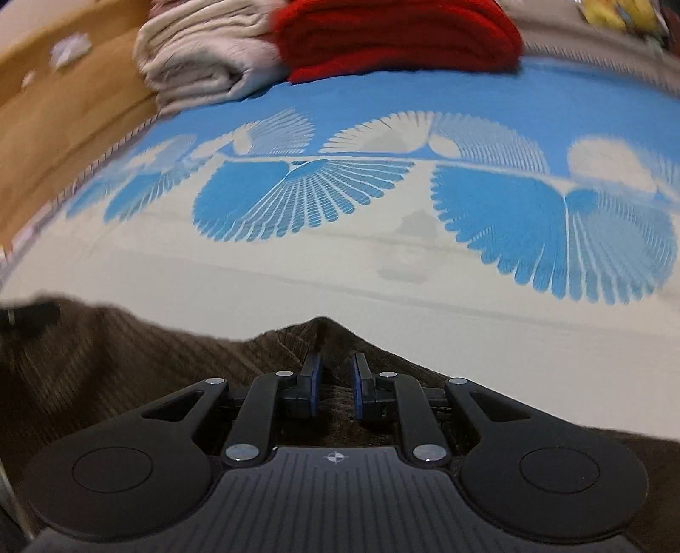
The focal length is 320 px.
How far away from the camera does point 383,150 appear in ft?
1.216

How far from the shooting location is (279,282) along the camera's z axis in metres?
0.260

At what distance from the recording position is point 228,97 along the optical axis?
2.523 ft

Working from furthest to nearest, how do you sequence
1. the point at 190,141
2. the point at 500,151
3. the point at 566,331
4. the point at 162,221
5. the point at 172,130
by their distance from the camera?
the point at 172,130 → the point at 190,141 → the point at 162,221 → the point at 500,151 → the point at 566,331

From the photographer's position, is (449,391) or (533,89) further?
(533,89)

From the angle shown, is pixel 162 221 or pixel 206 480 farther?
pixel 162 221

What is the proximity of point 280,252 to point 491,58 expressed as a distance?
2.172 ft

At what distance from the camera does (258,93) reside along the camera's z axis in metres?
0.756

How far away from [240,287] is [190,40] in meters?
0.932

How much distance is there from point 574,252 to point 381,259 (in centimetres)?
16.6

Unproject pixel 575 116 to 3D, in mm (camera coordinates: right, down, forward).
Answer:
(400, -285, 365)

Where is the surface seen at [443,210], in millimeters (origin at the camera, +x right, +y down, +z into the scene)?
(96, -69, 274)

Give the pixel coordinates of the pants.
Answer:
[128, 353]

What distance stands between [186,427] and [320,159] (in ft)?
1.246

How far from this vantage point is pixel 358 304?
22.6cm

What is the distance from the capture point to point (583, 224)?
0.737ft

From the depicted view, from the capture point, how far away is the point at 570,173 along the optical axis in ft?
0.895

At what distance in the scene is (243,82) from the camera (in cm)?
71.3
